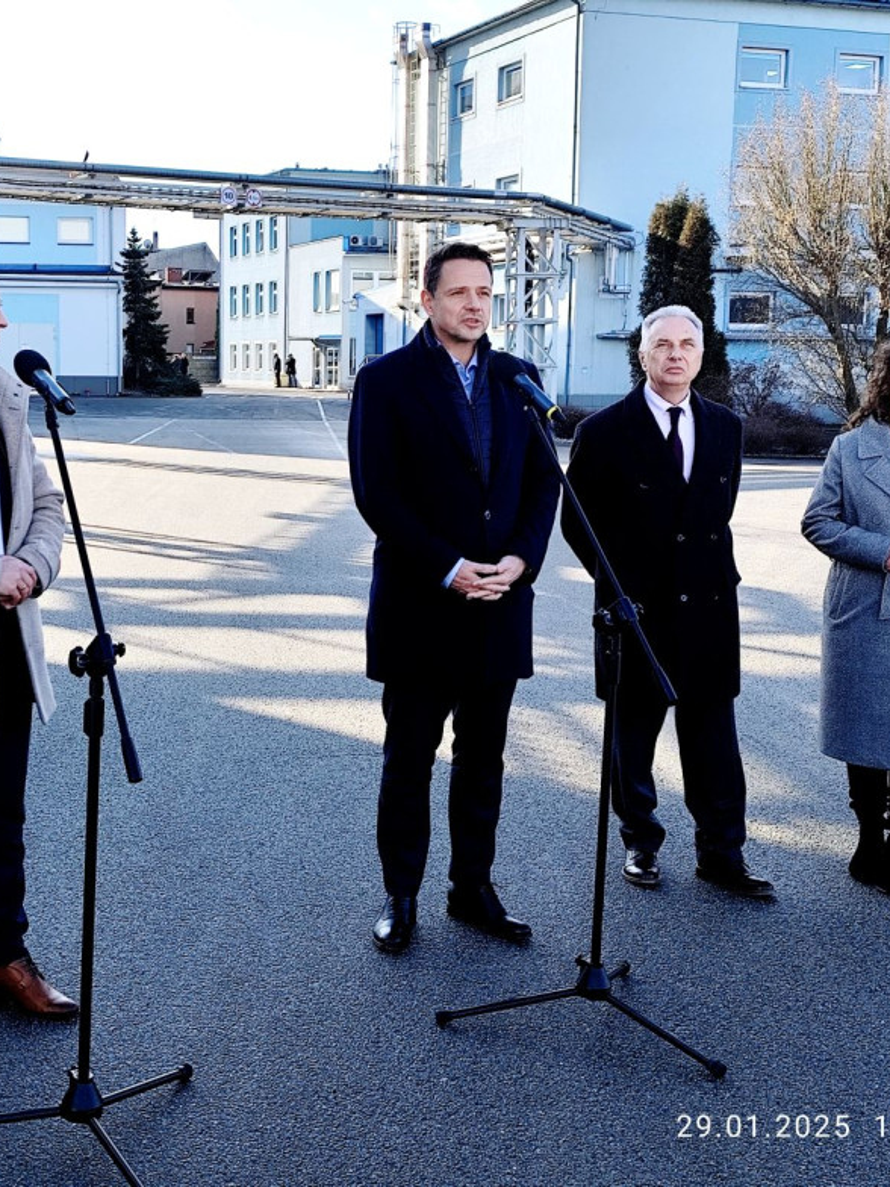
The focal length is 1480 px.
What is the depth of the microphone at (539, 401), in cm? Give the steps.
Edges: (518, 374), (564, 424)
Actual size parallel to the image plane ≈ 19.6 cm
Size in the image = sqrt((564 - 518)^2 + (424 - 374)^2) = 68 px
Depth = focal length * actual size / size in the image = 1480 * 19.6 / 68 = 426.6 cm
